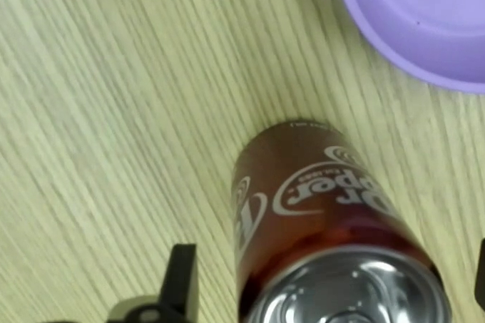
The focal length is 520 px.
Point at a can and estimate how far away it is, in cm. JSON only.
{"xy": [344, 309], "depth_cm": 13.3}
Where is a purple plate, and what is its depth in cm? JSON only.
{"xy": [478, 18], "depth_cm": 20.1}
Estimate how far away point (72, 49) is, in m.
0.203
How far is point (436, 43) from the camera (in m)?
0.200
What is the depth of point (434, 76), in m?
0.181
